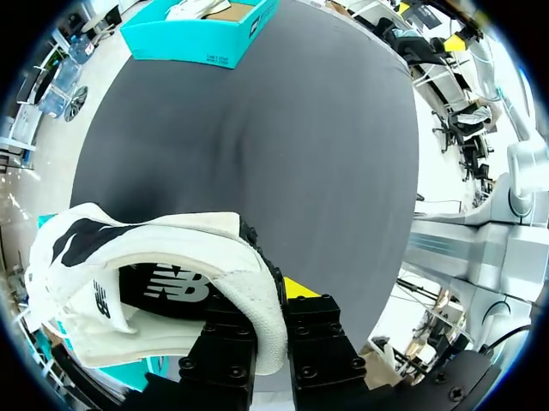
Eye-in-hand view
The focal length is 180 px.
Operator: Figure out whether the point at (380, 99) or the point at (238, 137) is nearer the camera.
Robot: the point at (238, 137)
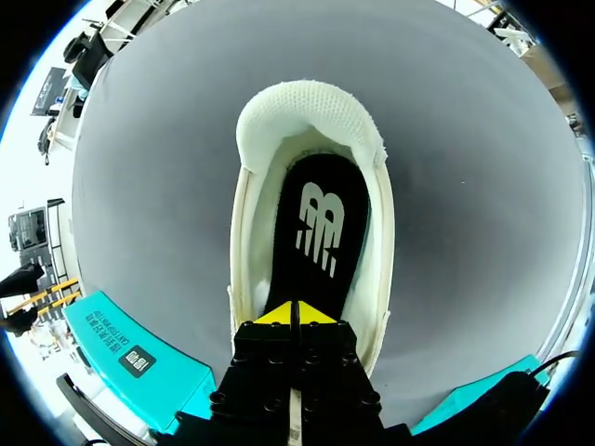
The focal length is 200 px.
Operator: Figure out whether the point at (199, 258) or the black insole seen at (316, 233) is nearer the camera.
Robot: the black insole seen at (316, 233)
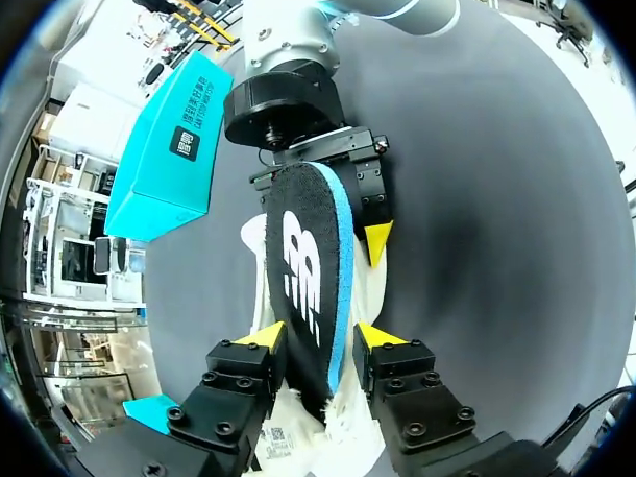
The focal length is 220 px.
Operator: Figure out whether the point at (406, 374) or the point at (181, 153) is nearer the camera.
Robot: the point at (406, 374)
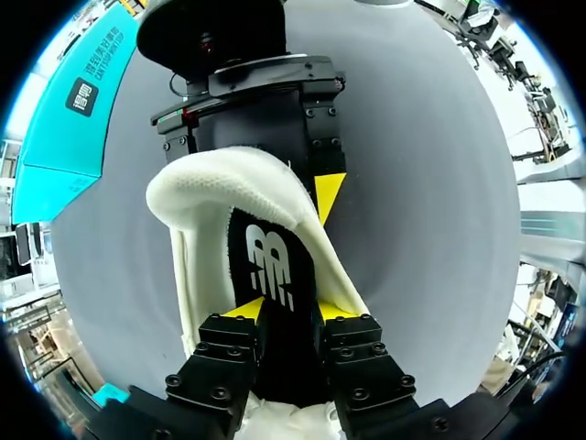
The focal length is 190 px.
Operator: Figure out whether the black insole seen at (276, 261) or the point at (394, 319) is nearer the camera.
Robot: the black insole seen at (276, 261)
